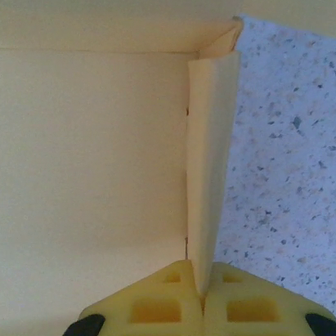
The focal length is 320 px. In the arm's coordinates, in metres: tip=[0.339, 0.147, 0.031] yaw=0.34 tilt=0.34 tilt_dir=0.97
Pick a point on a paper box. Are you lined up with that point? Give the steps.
Paper box: at (59, 164)
Where the gripper would land: (190, 250)
Gap right in the picture ≈ -0.038 m
Gap up in the picture ≈ 0.034 m
Picture right, in the arm's axes = (cos(yaw), sin(yaw)) = (cos(0.34), sin(0.34)) = (0.943, 0.333)
Picture up, in the arm's axes = (-sin(yaw), cos(yaw)) = (-0.333, 0.943)
Move = gap right × picture right + gap up × picture up = -0.038 × (0.943, 0.333) + 0.034 × (-0.333, 0.943) = (-0.047, 0.019) m
Target = tip + move = (0.339, 0.147) + (-0.047, 0.019) = (0.292, 0.166) m
Length of the move = √((-0.047)² + 0.019²) = 0.051 m
Lined up (within 0.02 m)? 0.051 ≥ 0.02, so no
